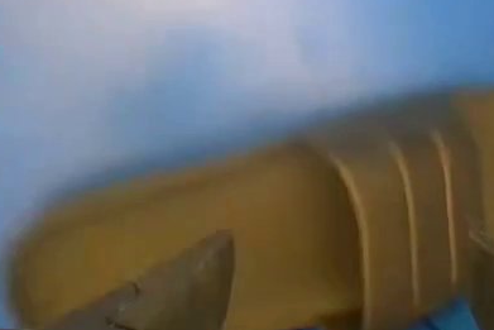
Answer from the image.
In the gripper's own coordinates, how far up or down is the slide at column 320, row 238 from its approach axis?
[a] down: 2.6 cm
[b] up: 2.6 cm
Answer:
[a]
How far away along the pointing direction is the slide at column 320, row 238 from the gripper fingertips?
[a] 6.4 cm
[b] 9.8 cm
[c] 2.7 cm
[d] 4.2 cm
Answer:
[a]
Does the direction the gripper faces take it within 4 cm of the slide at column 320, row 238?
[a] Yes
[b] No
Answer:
[a]
